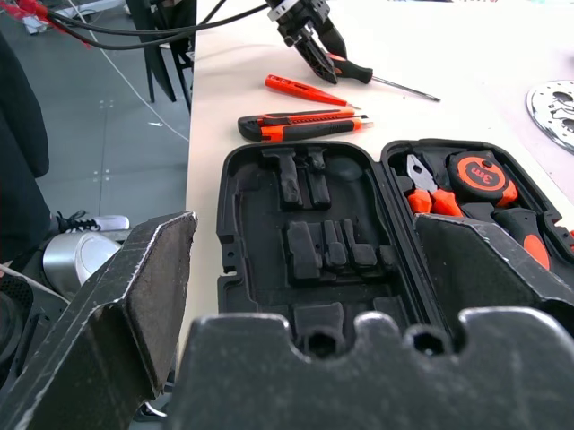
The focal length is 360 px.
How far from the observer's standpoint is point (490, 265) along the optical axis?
0.067m

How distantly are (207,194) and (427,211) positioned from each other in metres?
0.193

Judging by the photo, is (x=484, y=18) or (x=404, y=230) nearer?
(x=404, y=230)

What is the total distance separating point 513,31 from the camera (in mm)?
614

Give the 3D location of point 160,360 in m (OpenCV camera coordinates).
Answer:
(-0.024, 0.029, 0.068)

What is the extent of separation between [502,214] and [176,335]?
305mm

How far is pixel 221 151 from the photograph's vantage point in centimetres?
36.9

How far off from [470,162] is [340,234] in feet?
0.513

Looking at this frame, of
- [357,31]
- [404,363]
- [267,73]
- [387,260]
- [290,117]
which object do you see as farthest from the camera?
[357,31]

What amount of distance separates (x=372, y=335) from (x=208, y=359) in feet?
0.075

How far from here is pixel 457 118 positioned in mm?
435

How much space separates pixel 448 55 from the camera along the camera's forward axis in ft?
1.784

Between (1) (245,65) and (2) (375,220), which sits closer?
(2) (375,220)

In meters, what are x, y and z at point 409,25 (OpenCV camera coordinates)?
(0.211, -0.317, 0.604)

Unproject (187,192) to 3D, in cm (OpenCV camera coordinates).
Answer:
(-8.9, -1.9, 33.1)

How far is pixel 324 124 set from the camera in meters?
0.389

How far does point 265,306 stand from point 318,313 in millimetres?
38

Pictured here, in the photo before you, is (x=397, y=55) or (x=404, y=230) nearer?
(x=404, y=230)

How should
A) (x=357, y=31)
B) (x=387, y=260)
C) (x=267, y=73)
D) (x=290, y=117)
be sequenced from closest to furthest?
(x=387, y=260) → (x=290, y=117) → (x=267, y=73) → (x=357, y=31)

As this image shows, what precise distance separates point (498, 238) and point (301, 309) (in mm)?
182

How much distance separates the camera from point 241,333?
0.050 m

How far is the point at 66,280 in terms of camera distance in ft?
1.266

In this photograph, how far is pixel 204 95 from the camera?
0.430m
